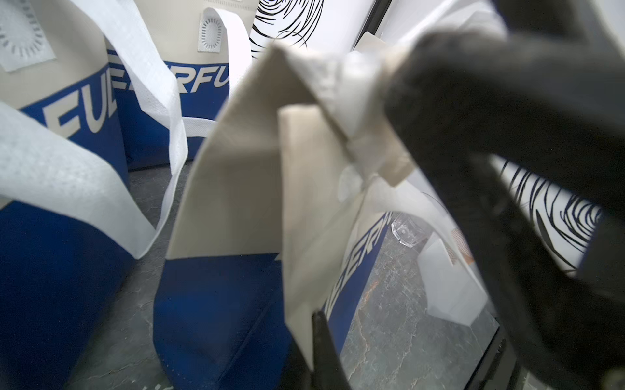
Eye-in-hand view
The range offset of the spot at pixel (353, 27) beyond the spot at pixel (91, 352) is 0.473 m.
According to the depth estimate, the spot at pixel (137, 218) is 0.104 m from the camera.
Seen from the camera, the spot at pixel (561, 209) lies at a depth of 0.400 m.
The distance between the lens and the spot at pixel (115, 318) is 0.204 m.
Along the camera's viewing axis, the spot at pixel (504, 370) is 0.356 m out.
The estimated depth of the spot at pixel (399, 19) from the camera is 0.606 m.
